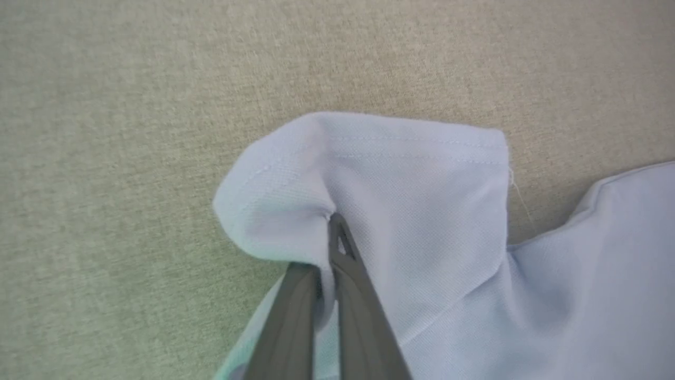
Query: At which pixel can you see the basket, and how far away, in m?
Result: I can't see the basket here.
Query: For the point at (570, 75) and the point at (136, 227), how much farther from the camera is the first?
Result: 0.062 m
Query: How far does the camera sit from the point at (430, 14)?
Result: 0.161 m
